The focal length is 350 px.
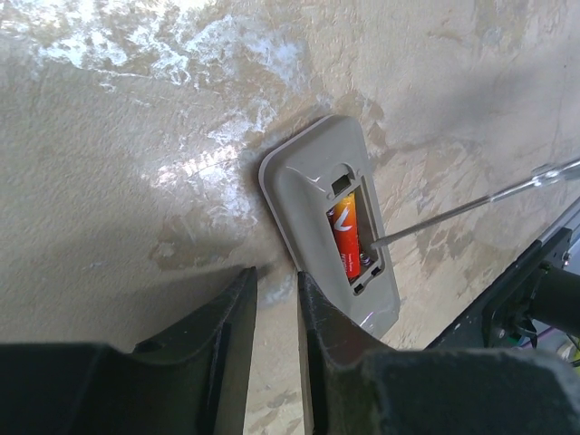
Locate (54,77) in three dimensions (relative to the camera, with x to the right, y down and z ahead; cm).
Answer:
(-6.4, -3.8, 9.2)

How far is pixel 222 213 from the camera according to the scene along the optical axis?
136 mm

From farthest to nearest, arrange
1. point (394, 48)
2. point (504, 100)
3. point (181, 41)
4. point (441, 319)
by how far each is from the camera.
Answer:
1. point (441, 319)
2. point (504, 100)
3. point (394, 48)
4. point (181, 41)

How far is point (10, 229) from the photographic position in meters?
0.10

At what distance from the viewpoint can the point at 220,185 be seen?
0.13 metres

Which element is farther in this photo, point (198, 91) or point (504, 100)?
point (504, 100)

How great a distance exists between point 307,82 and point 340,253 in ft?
0.24

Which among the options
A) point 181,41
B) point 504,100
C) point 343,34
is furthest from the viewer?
point 504,100

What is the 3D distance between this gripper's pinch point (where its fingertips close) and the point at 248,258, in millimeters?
14

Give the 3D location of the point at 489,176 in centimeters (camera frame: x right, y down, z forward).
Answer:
(15.1, -3.4, 27.3)

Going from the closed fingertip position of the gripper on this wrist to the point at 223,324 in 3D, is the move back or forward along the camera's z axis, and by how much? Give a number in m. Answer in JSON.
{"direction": "back", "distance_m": 0.059}

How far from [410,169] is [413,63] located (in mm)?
56

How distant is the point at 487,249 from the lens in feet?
1.03

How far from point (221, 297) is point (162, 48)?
0.08 meters

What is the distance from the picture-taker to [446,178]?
0.23 m

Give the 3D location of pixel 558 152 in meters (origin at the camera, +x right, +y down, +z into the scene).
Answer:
(0.272, -0.070, 0.361)

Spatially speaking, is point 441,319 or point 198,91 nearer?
point 198,91

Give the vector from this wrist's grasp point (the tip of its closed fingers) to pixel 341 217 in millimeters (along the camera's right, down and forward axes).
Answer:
(27, -25, 1)

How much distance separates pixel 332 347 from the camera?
0.07 metres

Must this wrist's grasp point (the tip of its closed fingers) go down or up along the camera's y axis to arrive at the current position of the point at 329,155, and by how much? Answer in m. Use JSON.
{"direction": "up", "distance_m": 0.049}

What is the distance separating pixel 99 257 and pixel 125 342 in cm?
3.5

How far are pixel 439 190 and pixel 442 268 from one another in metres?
0.07

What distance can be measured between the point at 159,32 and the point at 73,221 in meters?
0.06

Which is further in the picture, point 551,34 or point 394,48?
point 551,34

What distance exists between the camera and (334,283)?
6.31 inches

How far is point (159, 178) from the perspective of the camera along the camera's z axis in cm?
11.7

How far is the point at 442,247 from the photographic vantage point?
25.9 centimetres
